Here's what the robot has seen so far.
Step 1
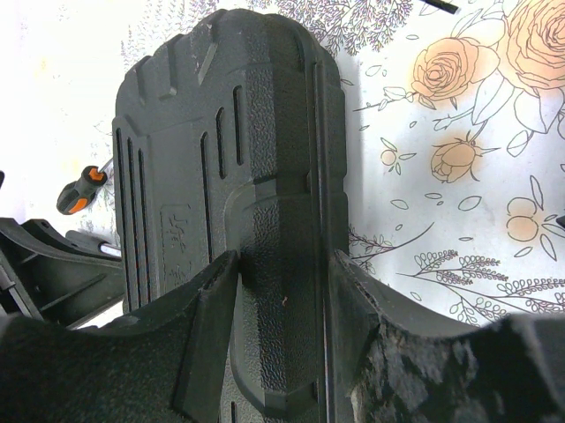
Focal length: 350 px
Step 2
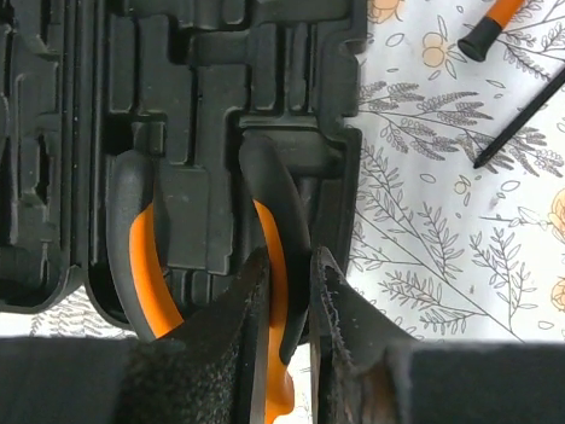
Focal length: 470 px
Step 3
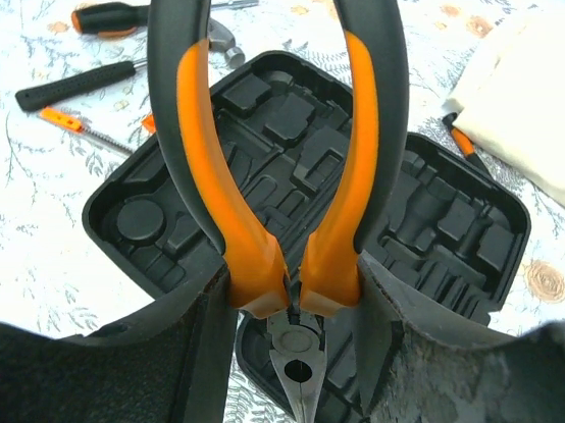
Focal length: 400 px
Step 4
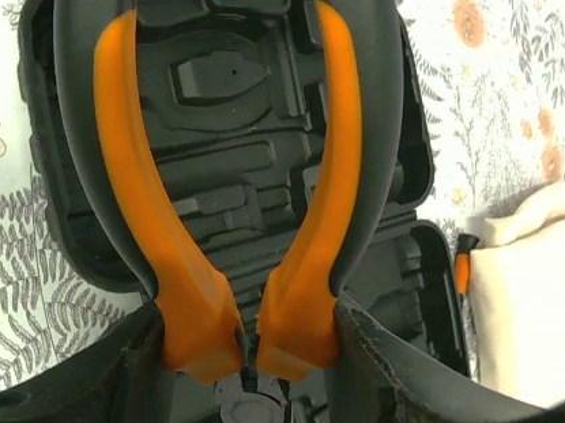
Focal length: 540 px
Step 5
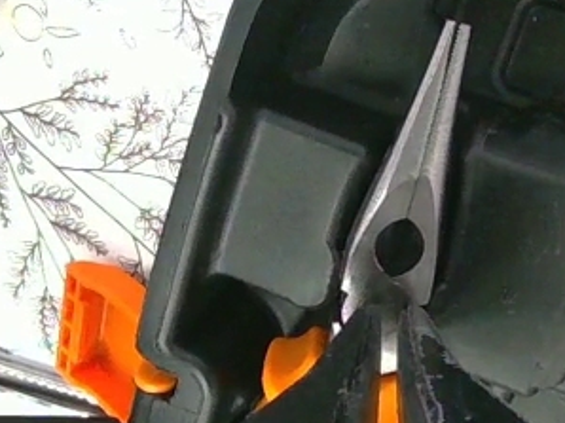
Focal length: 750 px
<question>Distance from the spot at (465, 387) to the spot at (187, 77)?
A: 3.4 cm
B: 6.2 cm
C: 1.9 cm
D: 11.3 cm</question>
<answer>D</answer>
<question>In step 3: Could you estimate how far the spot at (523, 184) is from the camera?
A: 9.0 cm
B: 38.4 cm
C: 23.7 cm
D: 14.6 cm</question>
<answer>B</answer>
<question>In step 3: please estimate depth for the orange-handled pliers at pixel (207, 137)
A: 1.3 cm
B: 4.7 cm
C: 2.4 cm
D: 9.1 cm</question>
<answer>D</answer>
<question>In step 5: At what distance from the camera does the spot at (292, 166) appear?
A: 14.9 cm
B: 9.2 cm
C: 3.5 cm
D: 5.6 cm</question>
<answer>A</answer>
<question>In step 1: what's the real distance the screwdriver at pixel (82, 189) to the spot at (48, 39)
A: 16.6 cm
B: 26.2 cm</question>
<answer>B</answer>
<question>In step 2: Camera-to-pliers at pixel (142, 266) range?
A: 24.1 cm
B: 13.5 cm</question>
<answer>B</answer>
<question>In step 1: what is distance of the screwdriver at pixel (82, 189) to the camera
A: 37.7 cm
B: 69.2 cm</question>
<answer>A</answer>
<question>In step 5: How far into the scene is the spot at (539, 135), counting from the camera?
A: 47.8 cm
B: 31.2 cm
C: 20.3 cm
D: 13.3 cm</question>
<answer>D</answer>
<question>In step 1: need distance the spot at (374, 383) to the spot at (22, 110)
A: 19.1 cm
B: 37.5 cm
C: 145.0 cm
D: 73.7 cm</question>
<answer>D</answer>
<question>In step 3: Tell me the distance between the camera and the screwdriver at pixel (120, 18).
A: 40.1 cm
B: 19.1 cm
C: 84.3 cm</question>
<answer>A</answer>
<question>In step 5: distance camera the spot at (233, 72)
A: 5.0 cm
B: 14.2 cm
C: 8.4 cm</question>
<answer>B</answer>
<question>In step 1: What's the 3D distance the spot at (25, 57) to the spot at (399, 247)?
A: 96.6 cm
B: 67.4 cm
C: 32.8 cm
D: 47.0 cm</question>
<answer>B</answer>
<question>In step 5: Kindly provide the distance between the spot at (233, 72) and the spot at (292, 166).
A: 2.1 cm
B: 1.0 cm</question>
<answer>A</answer>
